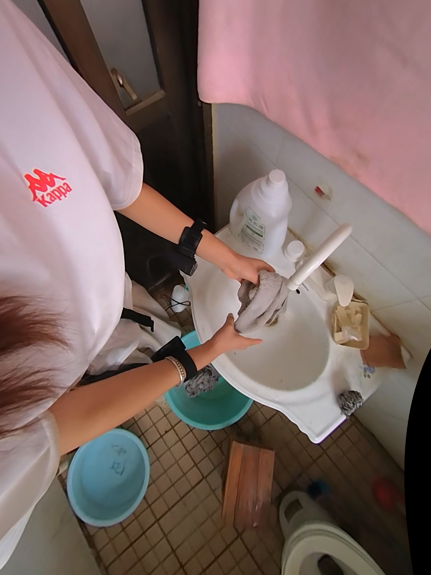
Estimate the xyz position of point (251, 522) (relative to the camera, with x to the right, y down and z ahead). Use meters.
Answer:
(0.146, 0.957, 0.866)

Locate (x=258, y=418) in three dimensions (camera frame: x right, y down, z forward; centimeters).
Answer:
(23.6, 72.6, 117.7)

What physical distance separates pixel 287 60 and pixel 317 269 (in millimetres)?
443

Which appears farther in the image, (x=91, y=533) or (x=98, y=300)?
(x=91, y=533)

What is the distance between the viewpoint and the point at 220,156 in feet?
2.37

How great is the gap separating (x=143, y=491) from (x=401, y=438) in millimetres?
1203

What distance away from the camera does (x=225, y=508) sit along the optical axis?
2.806ft

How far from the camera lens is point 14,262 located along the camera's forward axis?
0.17m

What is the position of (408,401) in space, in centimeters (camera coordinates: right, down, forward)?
(66.0, 39.0, 72.7)

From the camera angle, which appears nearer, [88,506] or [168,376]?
[168,376]

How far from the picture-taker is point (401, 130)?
11.52 inches

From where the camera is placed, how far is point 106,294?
308 millimetres

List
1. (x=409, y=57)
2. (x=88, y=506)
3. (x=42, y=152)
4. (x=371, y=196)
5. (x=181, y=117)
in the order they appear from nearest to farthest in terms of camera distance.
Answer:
1. (x=42, y=152)
2. (x=409, y=57)
3. (x=371, y=196)
4. (x=181, y=117)
5. (x=88, y=506)

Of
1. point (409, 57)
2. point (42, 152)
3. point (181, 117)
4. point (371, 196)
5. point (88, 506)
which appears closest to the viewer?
point (42, 152)

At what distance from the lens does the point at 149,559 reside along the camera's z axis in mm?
1041

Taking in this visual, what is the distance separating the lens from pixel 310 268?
36.4 cm

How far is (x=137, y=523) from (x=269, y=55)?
181.7cm

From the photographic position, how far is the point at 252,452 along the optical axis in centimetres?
94.7

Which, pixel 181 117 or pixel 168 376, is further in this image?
pixel 181 117

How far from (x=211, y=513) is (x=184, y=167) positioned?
163.1cm

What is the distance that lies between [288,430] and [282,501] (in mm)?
324

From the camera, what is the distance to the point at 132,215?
0.38 meters

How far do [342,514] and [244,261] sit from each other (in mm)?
1473
